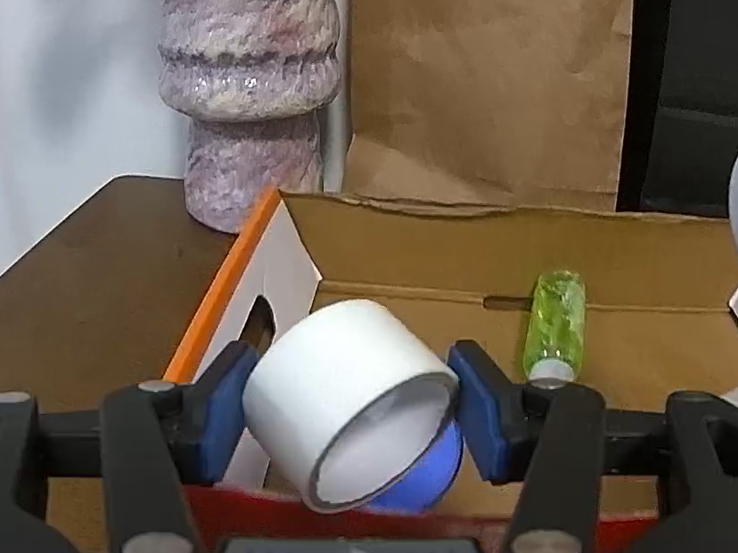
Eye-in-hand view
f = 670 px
In photo terms, if a rope tied to the brown bag @ x=491, y=43 is pulled rightwards, does the brown bag @ x=491, y=43 move toward the centre or away from the centre?
Answer: away from the centre
Which direction, left or right, would a camera pan that heads away from the open cardboard box @ x=625, y=302?
Answer: left
